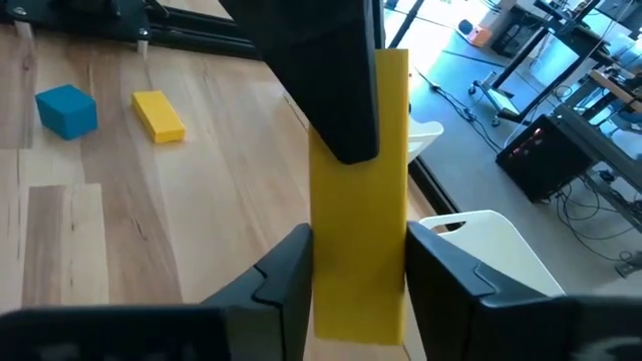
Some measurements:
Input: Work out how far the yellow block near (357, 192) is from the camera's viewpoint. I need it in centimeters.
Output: 10.0 cm
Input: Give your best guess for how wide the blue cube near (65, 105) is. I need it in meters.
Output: 0.045 m
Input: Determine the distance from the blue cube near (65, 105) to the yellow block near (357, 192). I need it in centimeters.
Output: 29.1 cm
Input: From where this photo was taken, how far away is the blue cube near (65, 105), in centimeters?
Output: 26.8 cm
